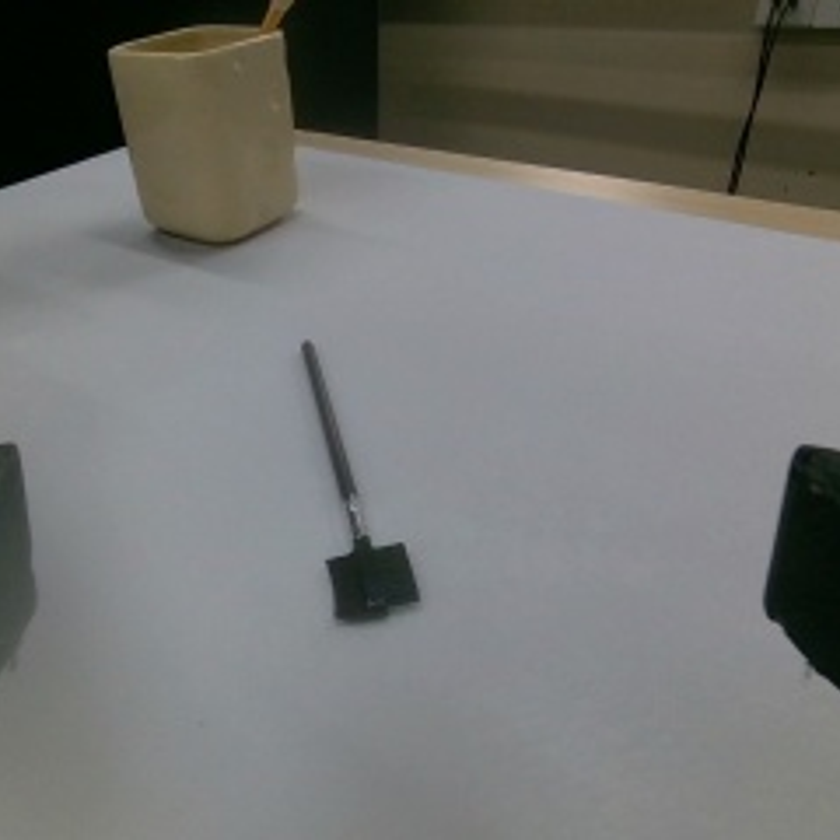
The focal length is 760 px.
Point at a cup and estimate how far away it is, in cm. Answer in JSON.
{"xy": [201, 92], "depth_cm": 40.8}
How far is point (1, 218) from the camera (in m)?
0.55
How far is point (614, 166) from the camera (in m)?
1.52
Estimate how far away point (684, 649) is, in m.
0.20
